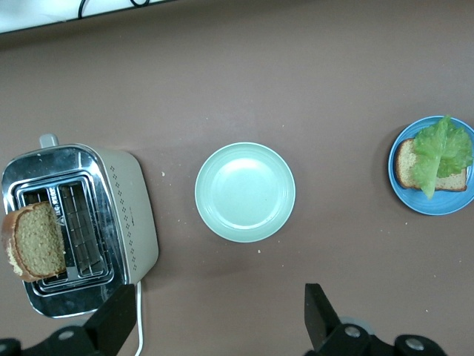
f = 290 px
Question: Sorting detections by x ascending, would the toaster come before or after an object sitting exactly at the image centre?
Answer: Before

Question: Scanning sideways across the image, starting from which edge, left or right, would the toaster turn up later?
Answer: Right

